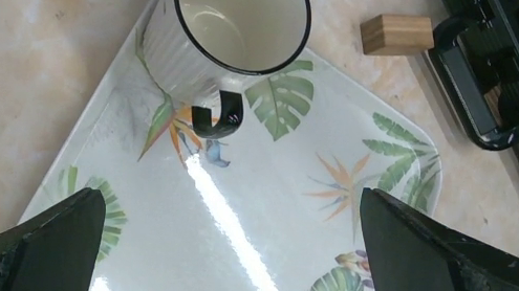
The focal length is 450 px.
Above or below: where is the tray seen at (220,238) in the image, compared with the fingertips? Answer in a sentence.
The tray seen at (220,238) appears below the fingertips in the image.
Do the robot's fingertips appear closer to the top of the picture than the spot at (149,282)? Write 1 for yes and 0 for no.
1.
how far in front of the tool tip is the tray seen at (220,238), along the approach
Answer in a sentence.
The axial distance from the jaws to the tray seen at (220,238) is 0.084 m.
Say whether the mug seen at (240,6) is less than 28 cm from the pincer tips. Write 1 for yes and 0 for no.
1
